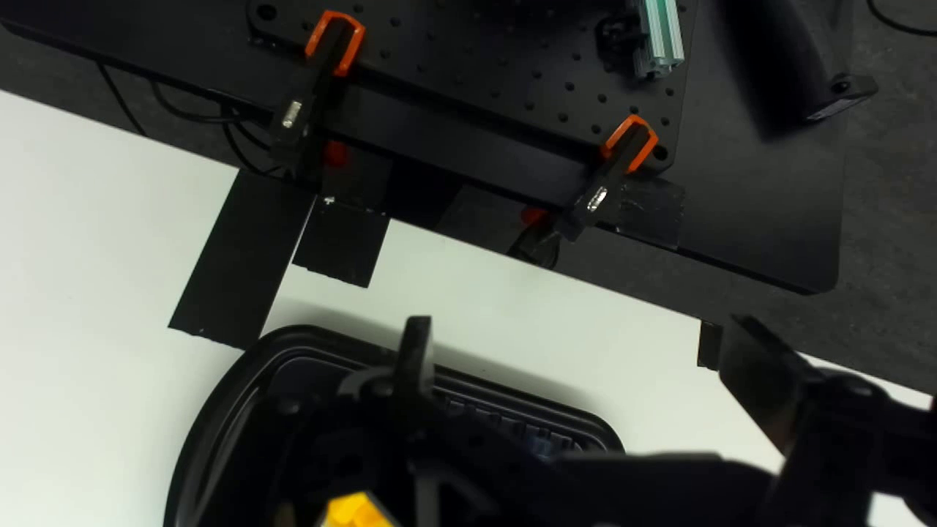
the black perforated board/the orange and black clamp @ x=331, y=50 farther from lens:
black perforated board
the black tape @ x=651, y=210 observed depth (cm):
38.5
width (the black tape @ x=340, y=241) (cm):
4.9
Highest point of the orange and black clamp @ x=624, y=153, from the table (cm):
4.8
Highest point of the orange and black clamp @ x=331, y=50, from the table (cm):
5.3
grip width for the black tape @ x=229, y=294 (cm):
5.0
